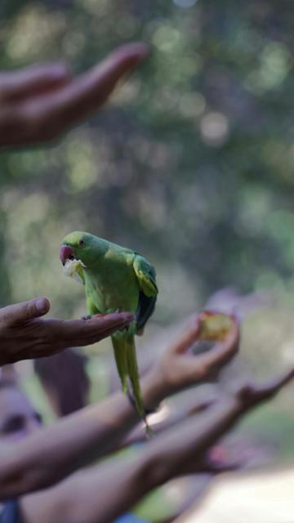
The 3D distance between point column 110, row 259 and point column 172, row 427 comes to 0.8 metres.
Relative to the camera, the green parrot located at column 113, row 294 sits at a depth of 1.4 metres.
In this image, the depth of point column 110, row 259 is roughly 1.4 metres.
